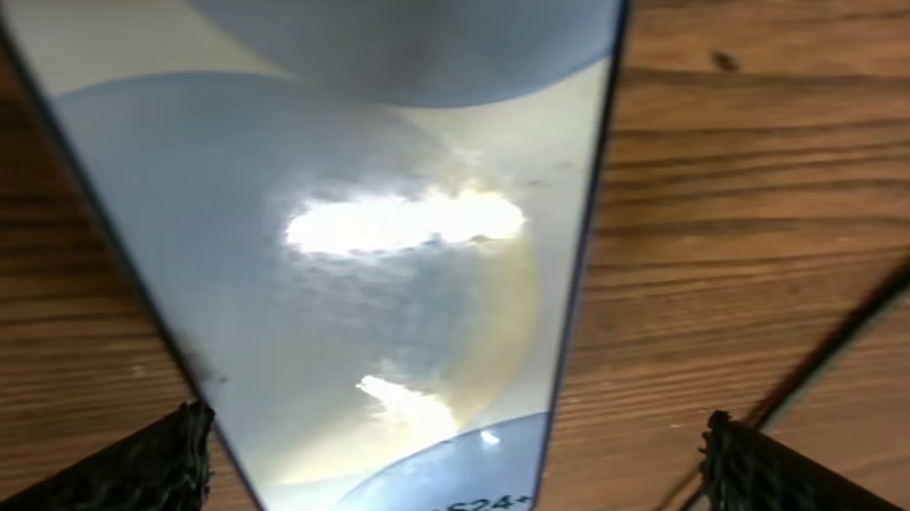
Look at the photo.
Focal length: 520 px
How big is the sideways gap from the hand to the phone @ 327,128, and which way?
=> 18 millimeters to the left, roughly.
